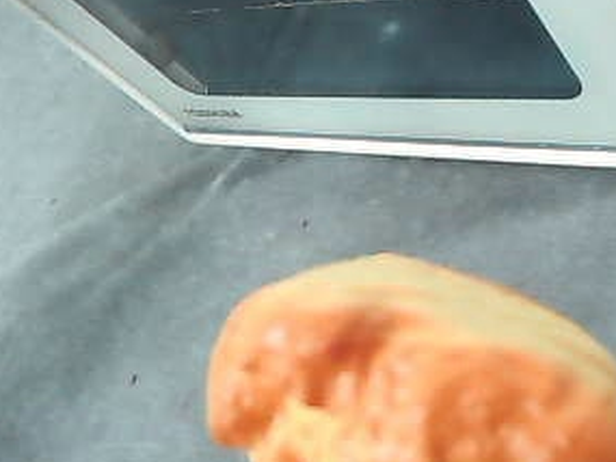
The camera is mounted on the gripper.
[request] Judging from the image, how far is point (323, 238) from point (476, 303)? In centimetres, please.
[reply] Roughly 39.4 cm.
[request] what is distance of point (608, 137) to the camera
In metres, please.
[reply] 0.370 m or so.
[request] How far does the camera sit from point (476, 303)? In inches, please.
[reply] Its depth is about 4.0 in.
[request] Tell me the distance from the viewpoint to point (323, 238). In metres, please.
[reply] Around 0.495 m.
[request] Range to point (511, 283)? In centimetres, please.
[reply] It's about 41.5 cm away.
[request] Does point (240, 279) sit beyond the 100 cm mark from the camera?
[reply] No.
